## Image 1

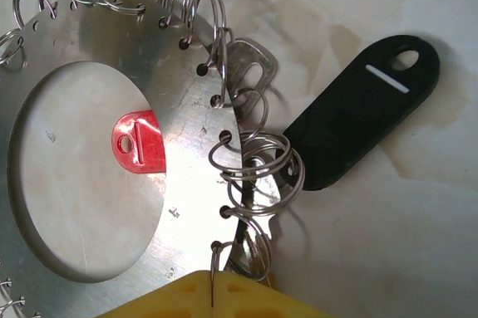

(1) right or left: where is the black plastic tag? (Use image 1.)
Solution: right
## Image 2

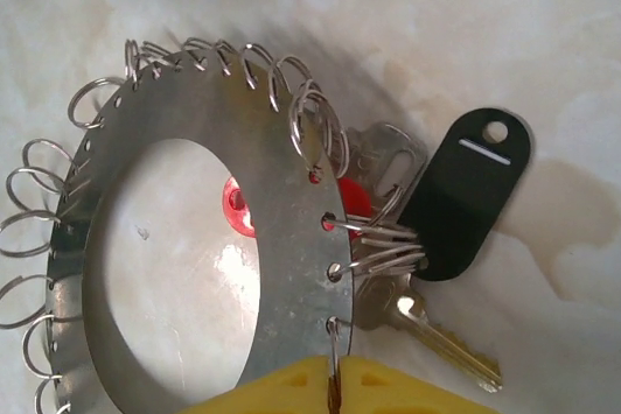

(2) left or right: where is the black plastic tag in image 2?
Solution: right
